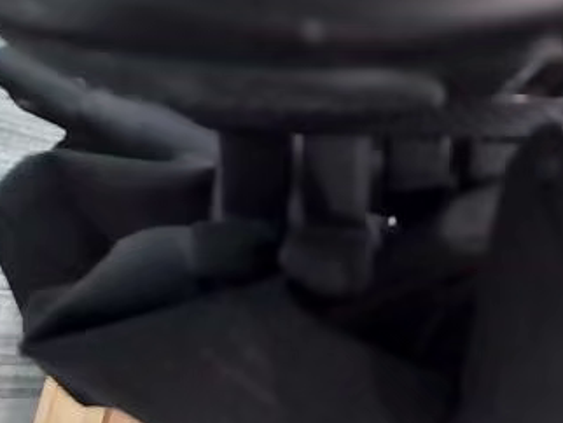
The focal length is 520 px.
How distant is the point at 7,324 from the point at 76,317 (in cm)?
59.8

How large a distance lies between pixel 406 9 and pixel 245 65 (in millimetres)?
17

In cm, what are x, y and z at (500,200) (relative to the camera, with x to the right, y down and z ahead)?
(2.6, -0.1, 5.9)

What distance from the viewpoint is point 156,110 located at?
0.121m

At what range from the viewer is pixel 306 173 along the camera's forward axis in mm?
86

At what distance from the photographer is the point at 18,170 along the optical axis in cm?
11.9

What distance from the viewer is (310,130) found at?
7.9 centimetres

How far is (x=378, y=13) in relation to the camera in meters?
0.045

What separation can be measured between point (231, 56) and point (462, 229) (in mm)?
47

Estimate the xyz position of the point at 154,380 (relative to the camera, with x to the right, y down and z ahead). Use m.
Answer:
(-0.019, 0.027, 0.087)

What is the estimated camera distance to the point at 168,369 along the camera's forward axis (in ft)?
0.280

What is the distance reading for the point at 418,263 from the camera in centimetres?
8.1

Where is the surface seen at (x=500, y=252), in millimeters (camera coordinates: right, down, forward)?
(26, 5, 59)

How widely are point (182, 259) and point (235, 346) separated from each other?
0.060 feet

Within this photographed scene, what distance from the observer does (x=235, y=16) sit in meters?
0.049

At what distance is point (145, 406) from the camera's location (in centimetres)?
8.9

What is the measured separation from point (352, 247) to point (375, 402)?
0.077ft
